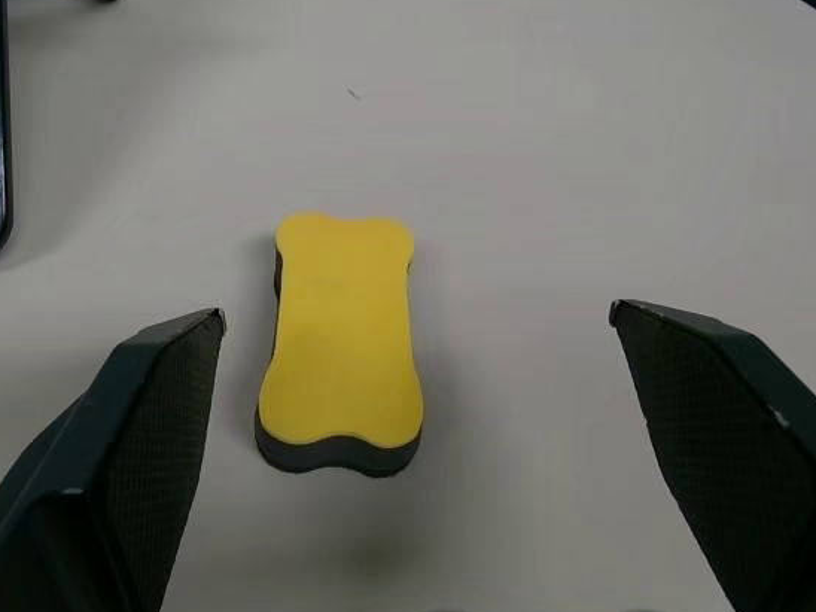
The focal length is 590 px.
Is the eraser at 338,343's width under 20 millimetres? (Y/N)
N

